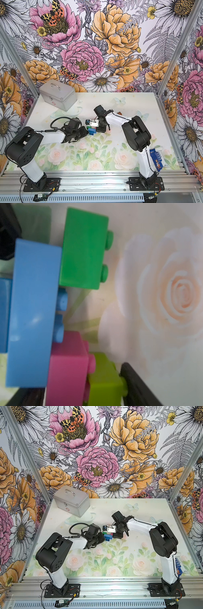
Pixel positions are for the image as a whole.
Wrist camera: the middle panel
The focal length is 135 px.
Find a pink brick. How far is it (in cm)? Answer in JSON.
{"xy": [67, 371], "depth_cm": 7.3}
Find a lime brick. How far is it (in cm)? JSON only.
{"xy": [104, 382], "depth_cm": 7.9}
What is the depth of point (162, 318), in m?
0.12
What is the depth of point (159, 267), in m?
0.11
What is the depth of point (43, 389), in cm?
8.0
